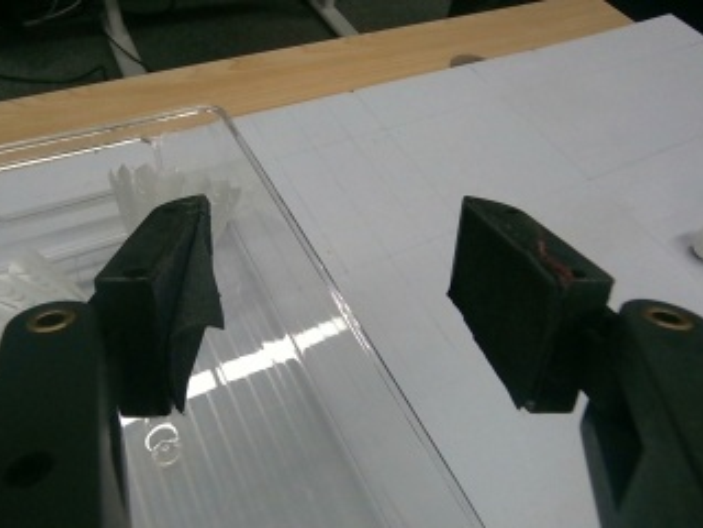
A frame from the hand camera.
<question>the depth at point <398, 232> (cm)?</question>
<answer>It's about 30.4 centimeters away.</answer>
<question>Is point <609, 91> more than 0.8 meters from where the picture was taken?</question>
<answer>no</answer>
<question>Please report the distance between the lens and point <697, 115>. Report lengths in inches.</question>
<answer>I'd say 17.3 inches.</answer>
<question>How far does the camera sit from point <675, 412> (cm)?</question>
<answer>6.0 centimeters or so.</answer>
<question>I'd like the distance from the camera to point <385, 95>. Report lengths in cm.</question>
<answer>Roughly 38.5 centimeters.</answer>
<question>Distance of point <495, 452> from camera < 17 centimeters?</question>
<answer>no</answer>
